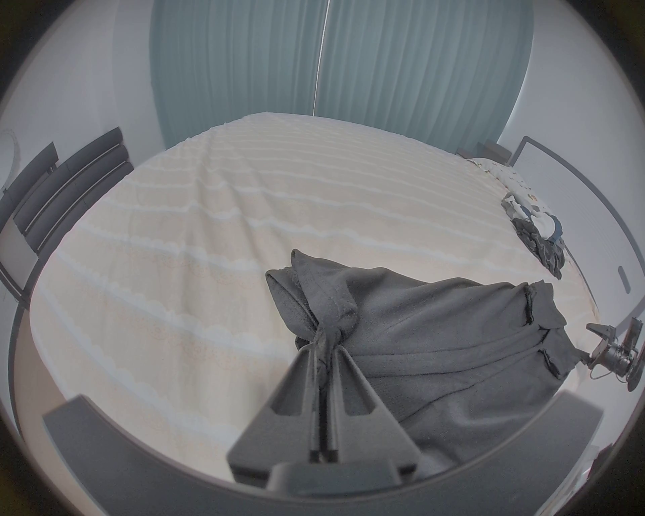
> As seen in the photo, which lies farther from the camera: the point at (x=463, y=321) or the point at (x=307, y=195)? Reply in plain English.
The point at (x=307, y=195) is further away.
> How far from the camera would you say the point at (x=190, y=340) is, in centimetres? Reply in plain English.
Close to 12.5 centimeters.
> Is the point at (x=337, y=156) nearer the camera than the point at (x=185, y=280), or is it the reverse? Reply in plain English.
Pretty sure it's the point at (x=185, y=280).
> Find the real distance, not the image one, between the point at (x=185, y=280) and the point at (x=463, y=321). Measure in centimetres. Reply in plain English.
Roughly 31.4 centimeters.
